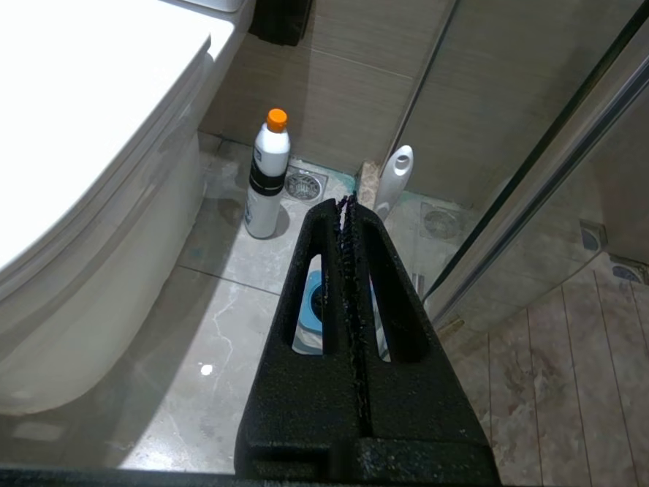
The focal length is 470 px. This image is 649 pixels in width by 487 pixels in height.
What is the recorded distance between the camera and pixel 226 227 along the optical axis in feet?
3.066

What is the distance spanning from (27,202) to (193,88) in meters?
0.241

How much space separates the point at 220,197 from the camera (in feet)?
3.209

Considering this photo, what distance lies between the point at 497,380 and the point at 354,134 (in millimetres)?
559

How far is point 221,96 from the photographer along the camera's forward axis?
99.2 centimetres

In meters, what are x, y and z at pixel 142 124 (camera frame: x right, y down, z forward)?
(-0.169, -0.111, 0.424)

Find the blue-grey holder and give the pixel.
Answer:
[307,307]

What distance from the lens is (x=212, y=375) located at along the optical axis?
0.750 meters

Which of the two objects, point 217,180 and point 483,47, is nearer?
point 483,47

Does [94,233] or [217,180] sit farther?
[217,180]

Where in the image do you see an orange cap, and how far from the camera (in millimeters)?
(277,121), 741 millimeters

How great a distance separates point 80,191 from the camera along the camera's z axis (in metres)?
0.364

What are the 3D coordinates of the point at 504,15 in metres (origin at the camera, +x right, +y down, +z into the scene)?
(0.280, -0.355, 0.741)

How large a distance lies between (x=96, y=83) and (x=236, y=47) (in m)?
0.249

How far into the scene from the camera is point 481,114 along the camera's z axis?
86.3 cm

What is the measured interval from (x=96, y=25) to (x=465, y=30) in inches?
21.92

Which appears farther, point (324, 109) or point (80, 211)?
point (324, 109)

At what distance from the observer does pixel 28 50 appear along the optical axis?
441 mm

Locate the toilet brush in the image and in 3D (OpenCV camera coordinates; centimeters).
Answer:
[394,180], at (7.2, -6.5, 49.1)

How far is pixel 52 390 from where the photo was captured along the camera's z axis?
24.51 inches
